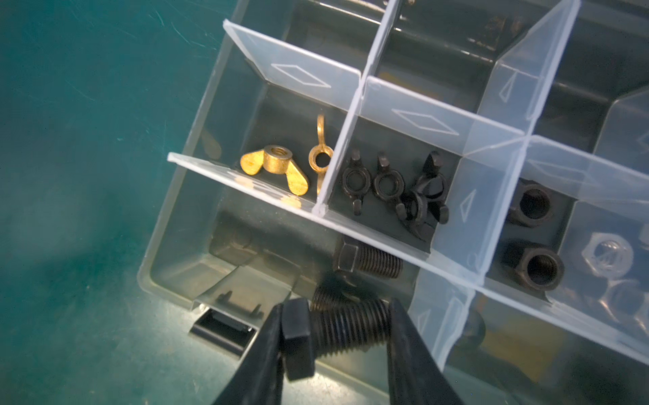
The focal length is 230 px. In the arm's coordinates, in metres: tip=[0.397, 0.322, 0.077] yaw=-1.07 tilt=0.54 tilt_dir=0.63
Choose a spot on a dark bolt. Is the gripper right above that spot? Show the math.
Dark bolt: pixel (357, 256)
Where the gripper would land: (334, 327)
Gap right in the picture ≈ 0.012 m
Gap up in the picture ≈ 0.021 m
Picture right, in the arm's axes = (cos(yaw), sin(yaw)) = (cos(-1.07), sin(-1.07)) = (0.480, -0.877)
Picture up, in the arm's axes = (-sin(yaw), cos(yaw)) = (0.877, 0.480)
Move = gap right × picture right + gap up × picture up = 0.012 × (0.480, -0.877) + 0.021 × (0.877, 0.480) = (0.024, 0.000) m
Target = tip + move = (0.397, 0.322) + (0.024, 0.000) = (0.421, 0.322) m
Length of the move = √(0.024² + 0.000²) = 0.024 m
Lined up (within 0.02 m)? 0.024 ≥ 0.02, so no
